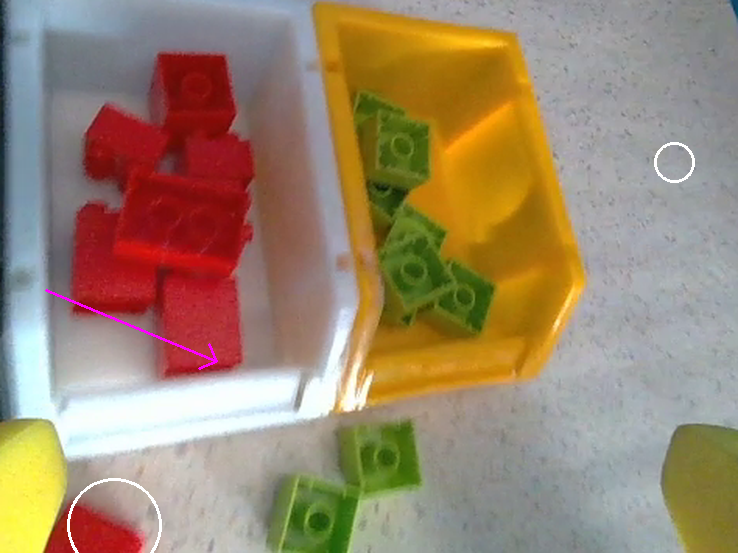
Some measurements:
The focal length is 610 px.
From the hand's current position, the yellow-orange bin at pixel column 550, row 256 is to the right.
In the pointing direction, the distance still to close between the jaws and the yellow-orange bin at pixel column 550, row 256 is 19.4 centimetres.
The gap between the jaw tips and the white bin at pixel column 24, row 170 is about 16.3 centimetres.
